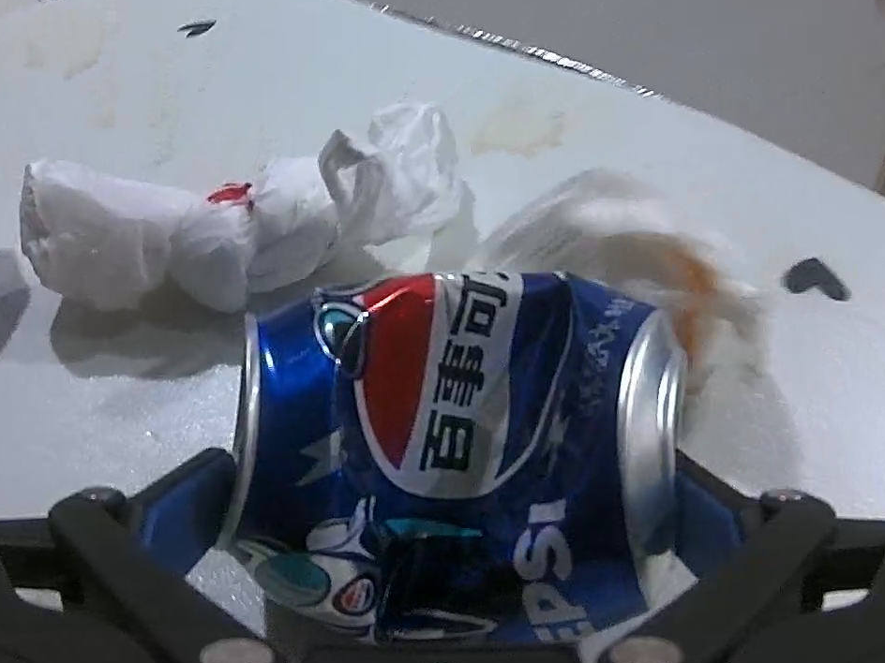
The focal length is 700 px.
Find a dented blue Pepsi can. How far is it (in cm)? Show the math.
Pixel: (461, 413)
Endpoints: (234, 458), (675, 458)
Size in the image = 675 − 234 = 441 px
True size ≈ 7.4 cm
Depth = focal length × true size ÷ size in the image = 700 × 7.4 ÷ 441 = 11.7 cm
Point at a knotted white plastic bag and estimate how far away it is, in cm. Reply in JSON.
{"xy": [189, 225], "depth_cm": 21.5}
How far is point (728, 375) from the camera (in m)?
0.21
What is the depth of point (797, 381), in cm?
21.1
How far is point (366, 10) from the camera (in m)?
0.45
